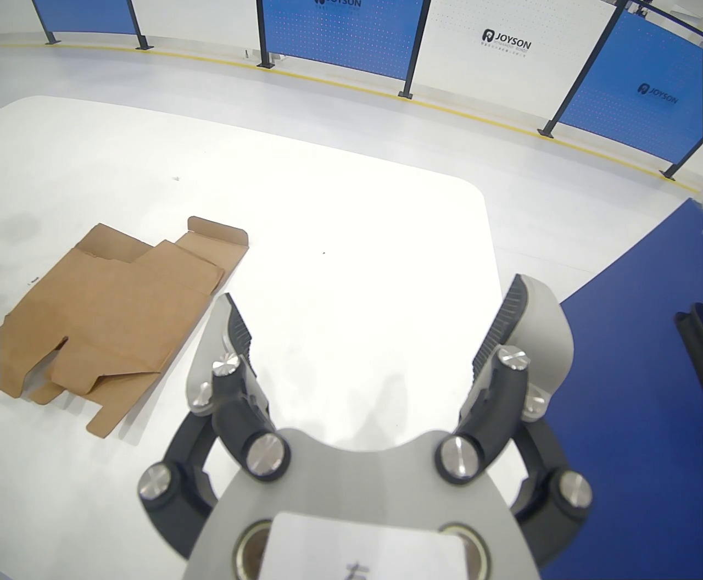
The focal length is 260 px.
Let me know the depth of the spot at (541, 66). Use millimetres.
Approx. 2217 mm.

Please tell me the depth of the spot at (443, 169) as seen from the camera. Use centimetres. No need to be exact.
Approx. 192 cm.

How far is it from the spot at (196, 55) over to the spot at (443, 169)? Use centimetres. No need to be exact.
Approx. 300 cm.

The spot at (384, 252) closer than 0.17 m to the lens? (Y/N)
N.

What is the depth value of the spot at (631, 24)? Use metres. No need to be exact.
Approx. 1.81 m.

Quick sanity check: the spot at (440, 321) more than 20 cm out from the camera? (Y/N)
Y.

